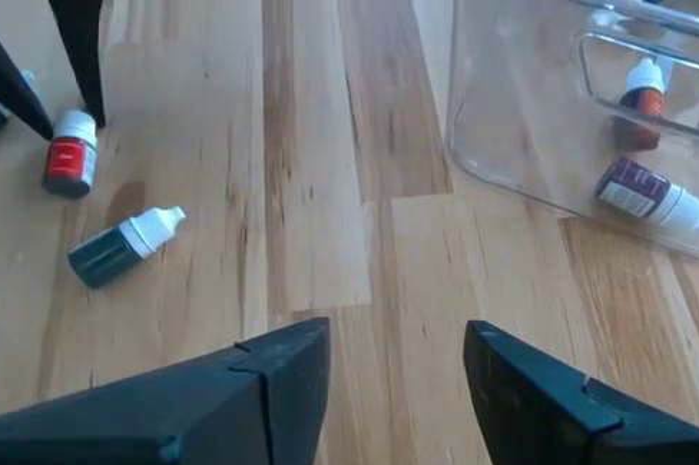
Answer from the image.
the tray located at [522, 158] horizontal side vs hand = Right
fingers to the tray located at [522, 158] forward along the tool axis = 0.13 m
tool-frame up/down offset to the tray located at [522, 158] = Up: 0.02 m
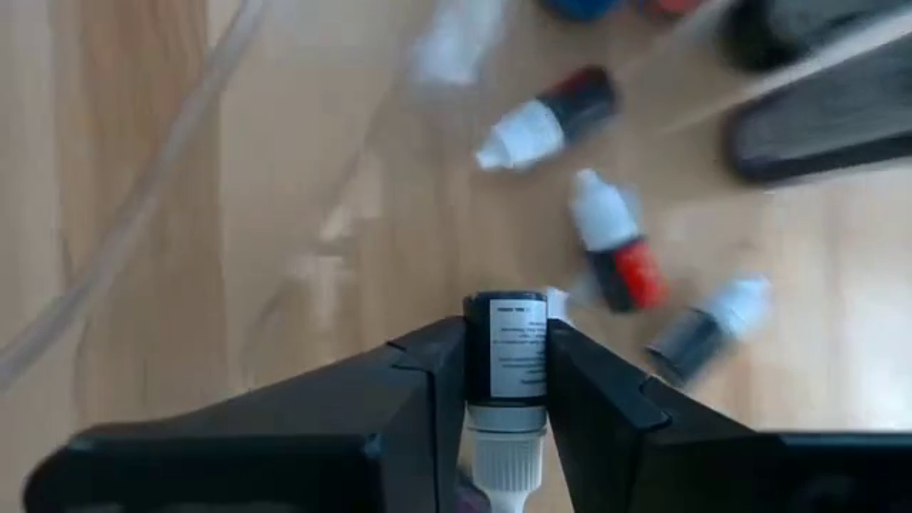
the dropper bottle located at [549, 116] horizontal side vs hand = Right
fingers to the dropper bottle located at [549, 116] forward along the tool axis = 0.06 m
tool-frame up/down offset to the dropper bottle located at [549, 116] = Up: 0.05 m
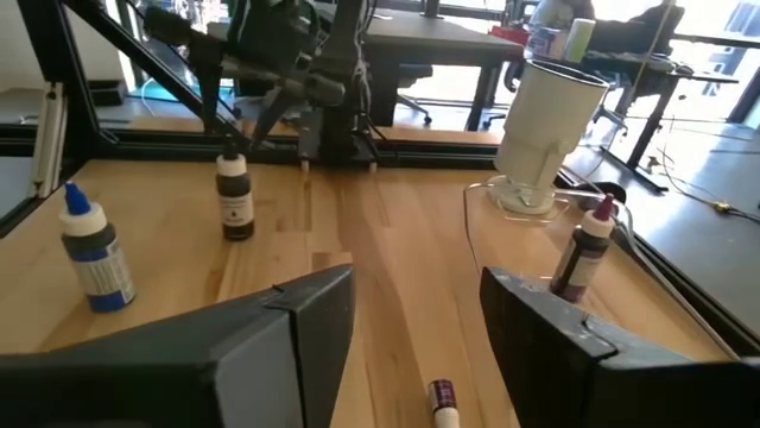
the blue-capped bottle located at [96, 255] horizontal side vs hand = Left
fingers to the small purplish-capped bottle located at [442, 402] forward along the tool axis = 0.12 m
tool-frame up/down offset to the small purplish-capped bottle located at [442, 402] = Down: 0.17 m
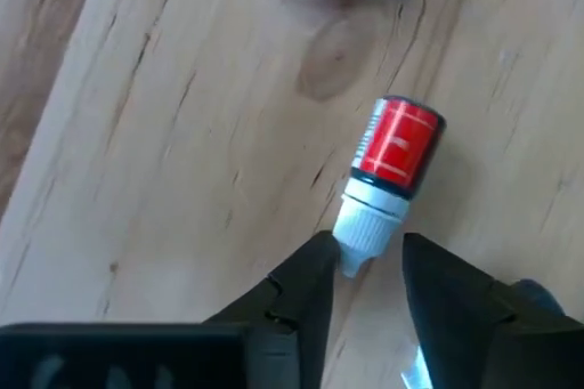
tool-frame up/down offset to the red-labelled bottle located at [394, 160] = Up: 0.03 m
